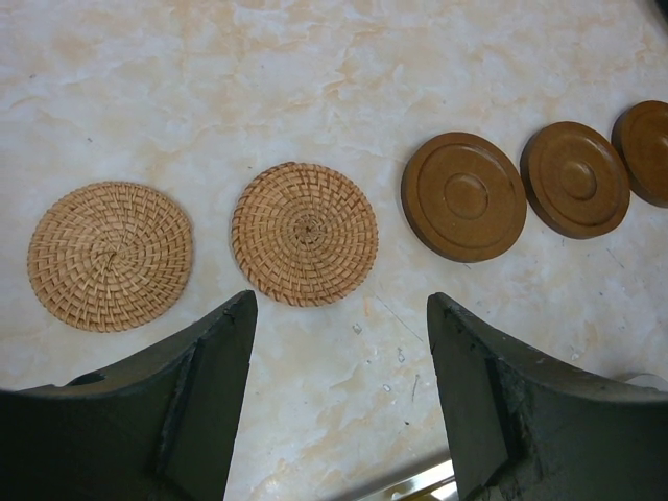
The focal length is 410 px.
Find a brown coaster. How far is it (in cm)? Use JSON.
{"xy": [110, 253], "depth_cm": 26.1}
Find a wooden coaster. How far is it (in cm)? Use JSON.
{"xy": [574, 174], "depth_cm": 36.7}
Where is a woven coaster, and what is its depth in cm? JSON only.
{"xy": [305, 232], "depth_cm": 29.6}
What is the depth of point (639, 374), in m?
0.347
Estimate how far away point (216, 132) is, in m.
0.301
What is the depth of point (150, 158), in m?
0.286
